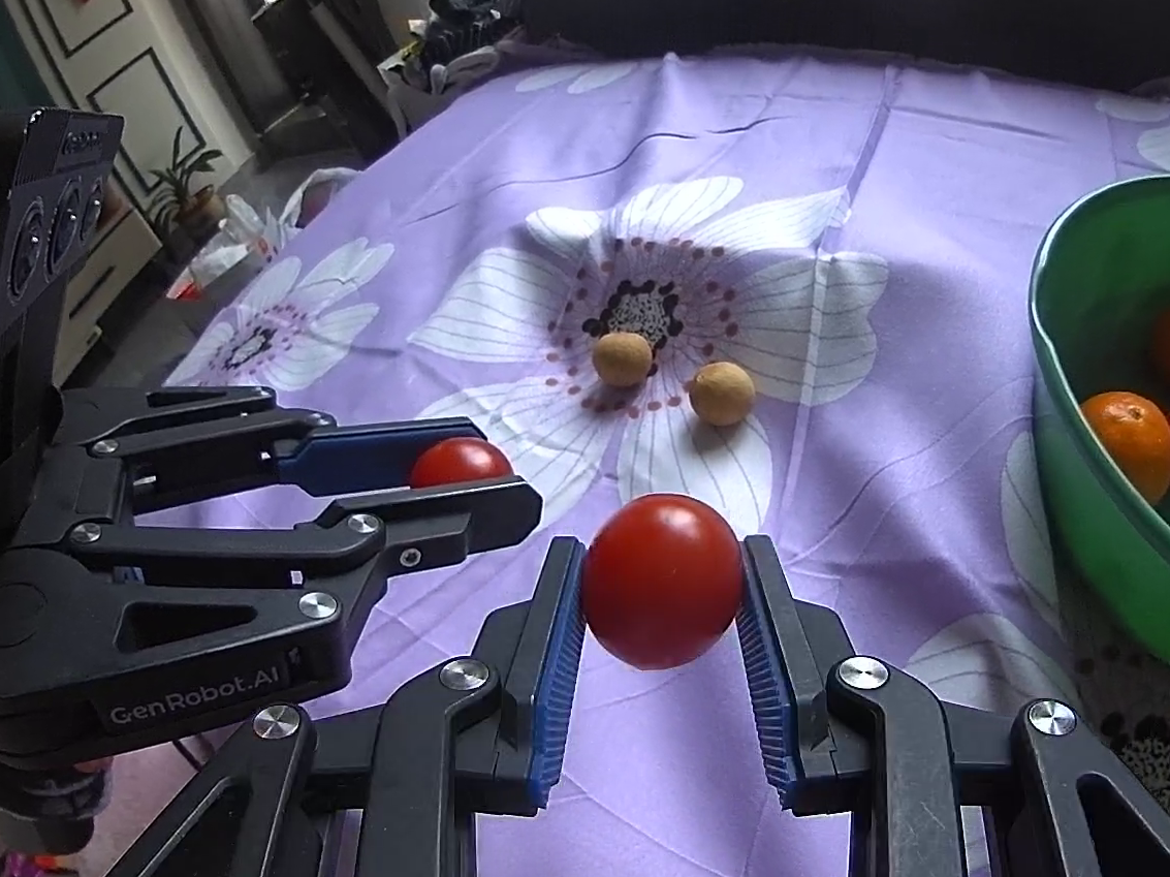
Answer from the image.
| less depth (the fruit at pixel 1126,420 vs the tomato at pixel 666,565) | the tomato |
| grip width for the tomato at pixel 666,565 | 1.1 inches |
